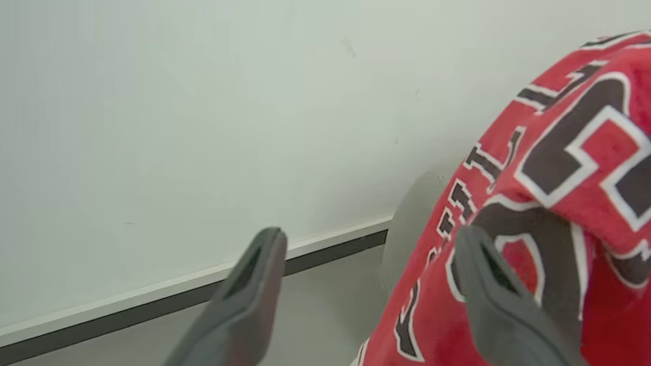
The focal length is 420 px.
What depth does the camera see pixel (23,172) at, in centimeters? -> 53.7 centimeters
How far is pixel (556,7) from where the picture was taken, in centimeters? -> 89.0 centimeters
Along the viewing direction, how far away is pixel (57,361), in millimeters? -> 656 millimeters
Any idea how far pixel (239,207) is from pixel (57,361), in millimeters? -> 363 millimeters
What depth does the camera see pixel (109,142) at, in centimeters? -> 57.2 centimeters
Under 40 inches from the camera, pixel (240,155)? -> yes
